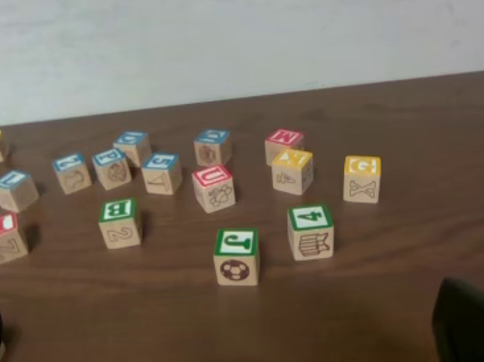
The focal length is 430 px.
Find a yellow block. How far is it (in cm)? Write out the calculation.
Location: (360, 165)
Edges: (346, 165), (380, 165)
Apparent size = 380 - 346 = 34 px
True size ≈ 2.9 cm
Distance from the camera = focal length · true size / apparent size = 430 · 2.9 / 34 = 36.7 cm
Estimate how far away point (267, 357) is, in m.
0.267
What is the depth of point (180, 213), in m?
0.404
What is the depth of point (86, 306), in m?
0.324
